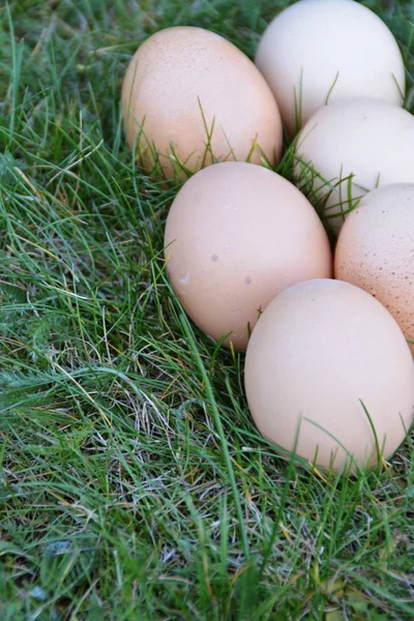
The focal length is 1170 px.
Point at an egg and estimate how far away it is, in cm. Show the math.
Pixel: (239, 246)
Endpoints: (202, 329), (272, 172)
Apparent span = √((272 − 202)² + (329 − 172)²) = 172 px
Actual span ≈ 4.5 cm
Depth = focal length × actual span ÷ apparent span = 1170 × 4.5 ÷ 172 = 30.6 cm
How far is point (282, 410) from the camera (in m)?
0.283
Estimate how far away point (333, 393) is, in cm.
27.9
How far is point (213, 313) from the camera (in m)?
0.310
